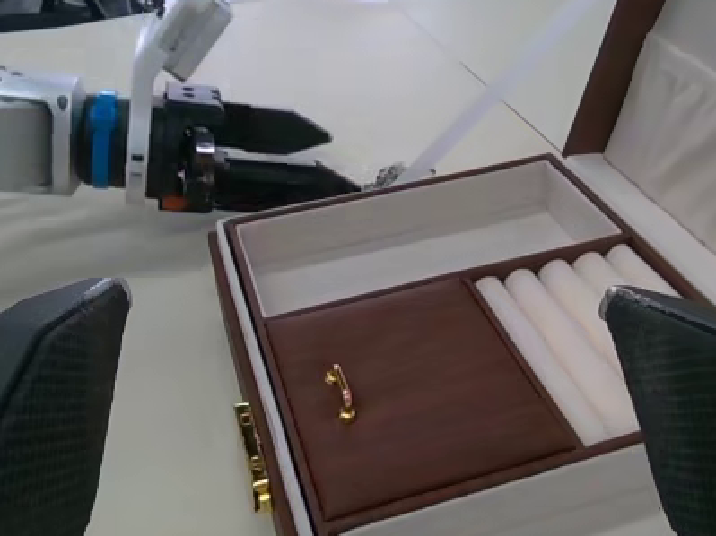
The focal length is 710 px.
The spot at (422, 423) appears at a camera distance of 214 mm.
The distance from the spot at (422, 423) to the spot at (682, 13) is 199 mm.
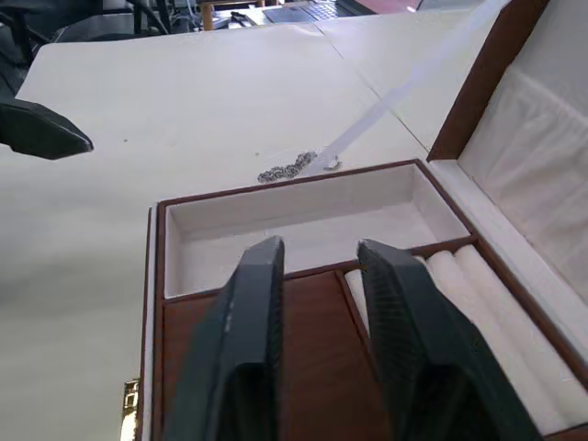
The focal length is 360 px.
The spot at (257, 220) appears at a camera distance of 217 mm.
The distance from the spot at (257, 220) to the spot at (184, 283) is 57 mm.
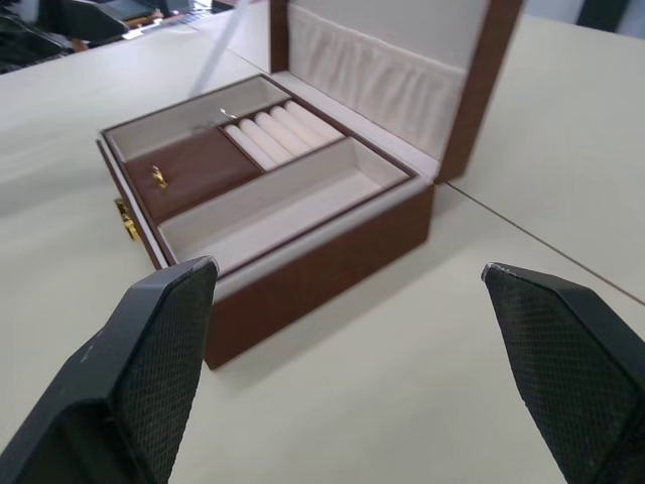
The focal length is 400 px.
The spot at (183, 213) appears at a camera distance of 245 mm.
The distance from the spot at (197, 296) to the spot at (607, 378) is 78 mm.
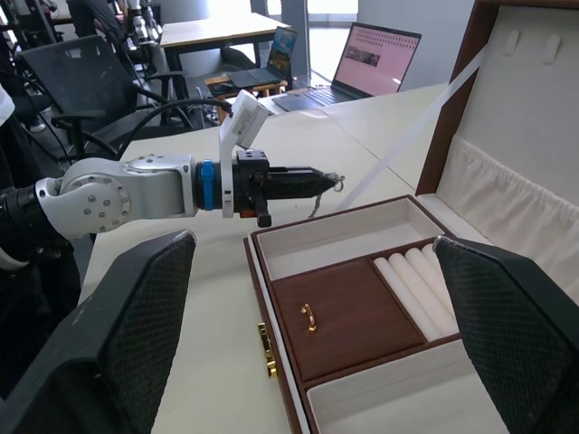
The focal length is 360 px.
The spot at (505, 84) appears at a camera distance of 253 mm.
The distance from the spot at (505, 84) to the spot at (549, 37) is 40 mm.
